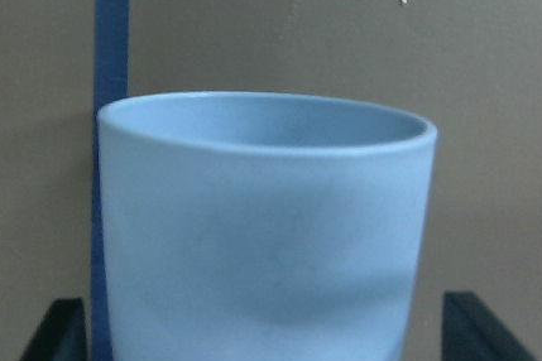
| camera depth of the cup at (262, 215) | 14.2 cm |
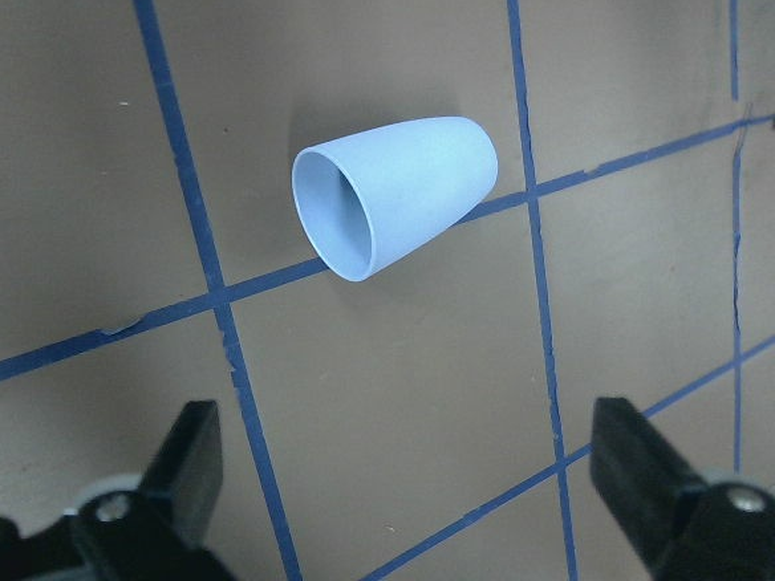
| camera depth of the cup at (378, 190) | 30.6 cm |
